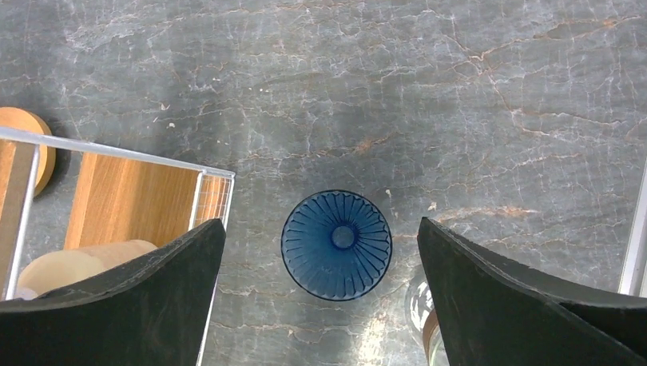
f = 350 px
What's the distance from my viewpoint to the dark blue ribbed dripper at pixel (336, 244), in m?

0.359 m

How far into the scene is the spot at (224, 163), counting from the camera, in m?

0.400 m

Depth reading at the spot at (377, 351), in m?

0.360 m

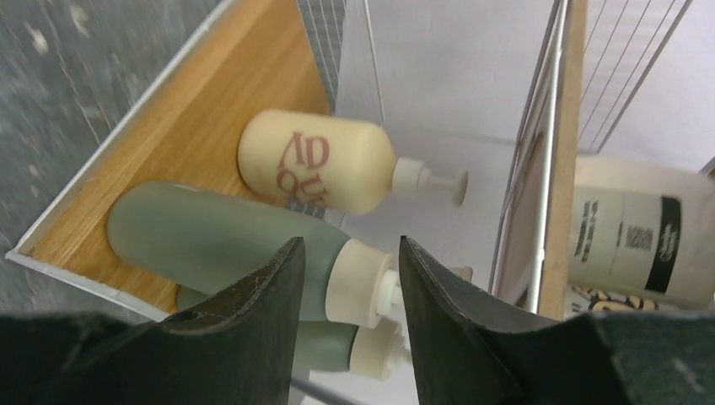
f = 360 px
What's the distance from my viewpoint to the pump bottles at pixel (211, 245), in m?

0.203 m

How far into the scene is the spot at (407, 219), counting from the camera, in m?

0.515 m

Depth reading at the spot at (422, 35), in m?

0.453 m

